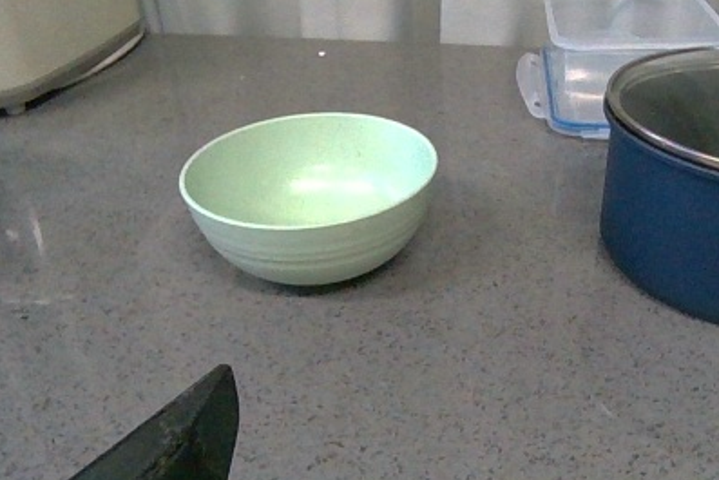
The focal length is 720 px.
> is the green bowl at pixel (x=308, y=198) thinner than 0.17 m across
Yes
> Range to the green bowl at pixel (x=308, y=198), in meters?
0.426 m
